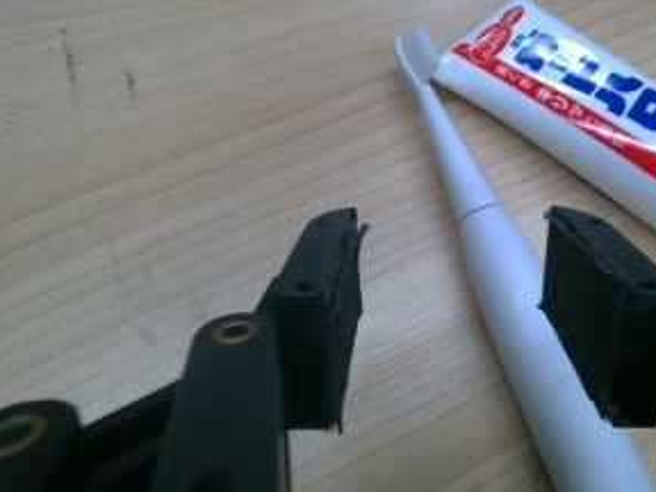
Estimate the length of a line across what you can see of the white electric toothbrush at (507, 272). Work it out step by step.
Actual span: about 2.2 cm
Endpoints: (473, 289), (536, 258)
Apparent span = sqrt((536 - 473)^2 + (289 - 258)^2) = 70 px
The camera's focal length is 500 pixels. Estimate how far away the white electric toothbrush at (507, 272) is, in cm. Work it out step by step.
Depth = focal length * actual span / apparent span = 500 * 2.2 / 70 = 15.7 cm
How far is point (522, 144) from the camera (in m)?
0.194
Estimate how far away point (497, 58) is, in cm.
18.8
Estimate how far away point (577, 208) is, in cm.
18.5
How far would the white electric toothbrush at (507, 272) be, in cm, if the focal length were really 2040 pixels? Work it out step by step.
Depth = focal length * actual span / apparent span = 2040 * 2.2 / 70 = 64.1 cm
